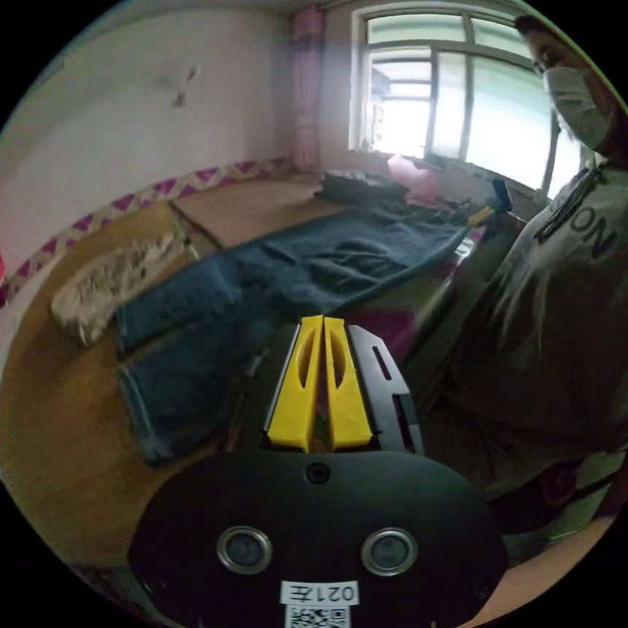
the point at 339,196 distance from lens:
0.98 m.
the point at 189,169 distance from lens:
1.54 m.
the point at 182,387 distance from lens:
0.25 m.
